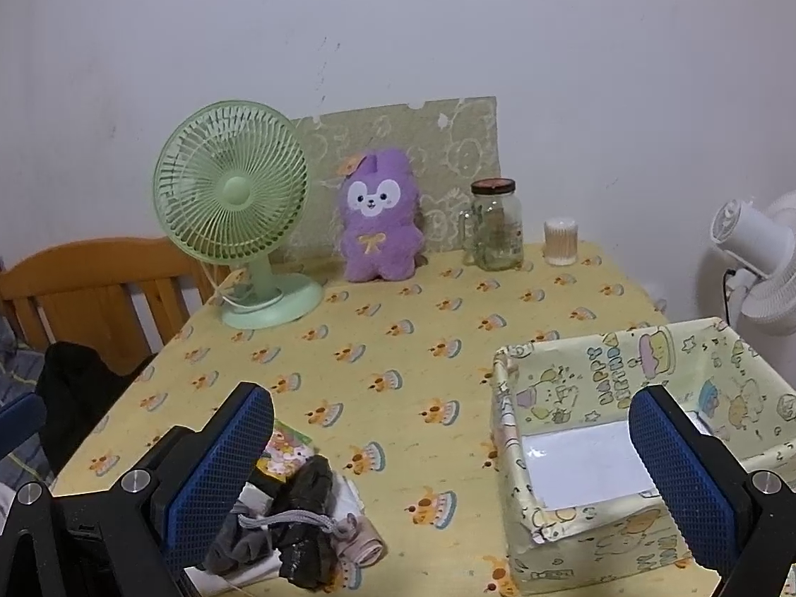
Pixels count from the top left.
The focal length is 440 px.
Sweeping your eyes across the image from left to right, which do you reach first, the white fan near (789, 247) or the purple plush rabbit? The purple plush rabbit.
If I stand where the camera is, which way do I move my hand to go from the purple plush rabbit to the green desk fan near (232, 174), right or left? Left.
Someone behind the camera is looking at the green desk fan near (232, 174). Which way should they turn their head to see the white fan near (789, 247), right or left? Right.
